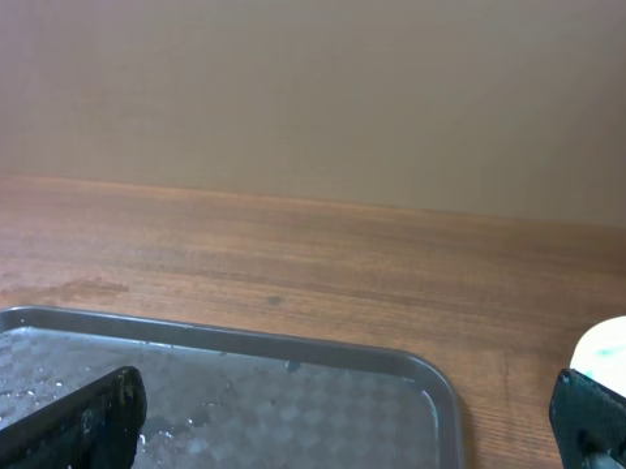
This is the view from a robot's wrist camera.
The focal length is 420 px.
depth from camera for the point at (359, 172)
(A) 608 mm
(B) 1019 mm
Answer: (A) 608 mm
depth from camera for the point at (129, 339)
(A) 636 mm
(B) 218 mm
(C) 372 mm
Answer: (C) 372 mm
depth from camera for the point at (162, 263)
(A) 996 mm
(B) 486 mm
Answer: (B) 486 mm
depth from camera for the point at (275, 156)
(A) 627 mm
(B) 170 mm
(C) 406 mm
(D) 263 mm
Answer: (A) 627 mm
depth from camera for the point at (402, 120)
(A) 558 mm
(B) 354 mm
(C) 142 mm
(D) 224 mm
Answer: (A) 558 mm
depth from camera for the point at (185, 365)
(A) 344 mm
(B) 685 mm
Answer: (A) 344 mm
